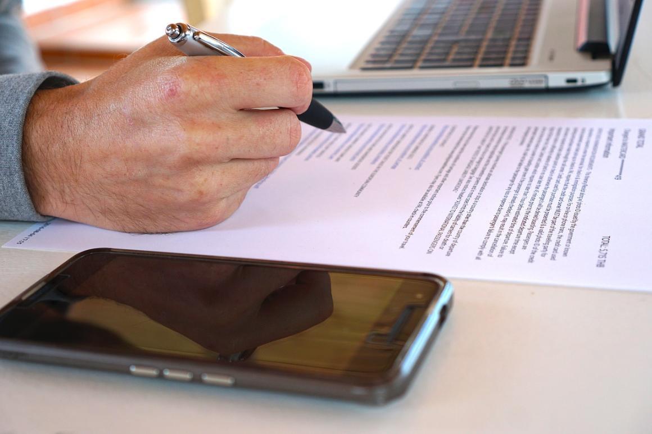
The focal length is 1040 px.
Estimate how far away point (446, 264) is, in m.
0.56
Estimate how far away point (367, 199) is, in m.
0.65
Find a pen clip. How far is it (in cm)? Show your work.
Pixel: (215, 44)
Edges: (192, 32), (243, 56)
Apparent size = √((243 - 192)² + (56 - 32)²) = 56 px
Physical size ≈ 3.3 cm
Distance = focal length · physical size / apparent size = 1040 · 3.3 / 56 = 61.3 cm
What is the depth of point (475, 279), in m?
0.55
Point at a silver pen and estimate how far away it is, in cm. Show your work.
Pixel: (220, 48)
Edges: (168, 25), (345, 131)
Apparent size = √((345 - 168)² + (131 - 25)²) = 206 px
Physical size ≈ 12.0 cm
Distance = focal length · physical size / apparent size = 1040 · 12.0 / 206 = 60.6 cm
